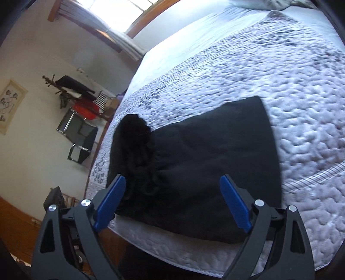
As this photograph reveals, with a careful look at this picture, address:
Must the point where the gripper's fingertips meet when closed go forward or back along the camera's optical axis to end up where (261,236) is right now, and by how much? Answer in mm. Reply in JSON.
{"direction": "back", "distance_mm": 87}

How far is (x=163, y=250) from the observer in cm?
23.4

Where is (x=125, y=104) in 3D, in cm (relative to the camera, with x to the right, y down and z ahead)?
(-35.8, -28.5, 91.5)

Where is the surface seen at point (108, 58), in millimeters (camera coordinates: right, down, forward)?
(-1280, -1653, 1966)

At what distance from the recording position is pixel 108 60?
2027mm

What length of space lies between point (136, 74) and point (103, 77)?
181.9 centimetres

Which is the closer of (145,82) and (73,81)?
(145,82)

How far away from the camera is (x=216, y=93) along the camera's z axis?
0.34 m

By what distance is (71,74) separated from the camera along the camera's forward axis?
6.182 feet

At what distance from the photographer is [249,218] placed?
0.06m

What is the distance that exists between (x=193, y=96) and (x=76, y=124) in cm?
192.2

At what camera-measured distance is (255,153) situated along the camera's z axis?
0.560 feet

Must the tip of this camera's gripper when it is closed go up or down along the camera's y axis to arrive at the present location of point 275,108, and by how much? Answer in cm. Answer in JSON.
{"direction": "up", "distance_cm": 10.4}

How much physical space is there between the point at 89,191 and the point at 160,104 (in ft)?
2.07

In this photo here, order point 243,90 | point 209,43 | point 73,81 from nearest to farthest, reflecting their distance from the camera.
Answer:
point 243,90, point 209,43, point 73,81

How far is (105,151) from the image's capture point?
72.8cm

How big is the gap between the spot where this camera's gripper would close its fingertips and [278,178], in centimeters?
15.2

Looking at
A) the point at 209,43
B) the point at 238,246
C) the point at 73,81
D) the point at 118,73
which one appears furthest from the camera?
the point at 118,73

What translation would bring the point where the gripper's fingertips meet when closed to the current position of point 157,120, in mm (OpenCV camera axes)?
(-63, -118, 357)

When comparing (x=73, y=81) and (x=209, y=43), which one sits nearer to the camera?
(x=209, y=43)

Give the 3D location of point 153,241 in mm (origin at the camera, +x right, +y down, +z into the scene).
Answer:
(-49, 246, 256)

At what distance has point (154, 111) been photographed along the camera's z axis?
0.54m

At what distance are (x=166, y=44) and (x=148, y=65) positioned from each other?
30.0 centimetres

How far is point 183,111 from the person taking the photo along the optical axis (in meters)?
0.41

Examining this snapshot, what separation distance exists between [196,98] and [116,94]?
9.781ft

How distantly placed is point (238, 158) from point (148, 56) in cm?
151.4

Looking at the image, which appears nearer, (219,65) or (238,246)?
(238,246)
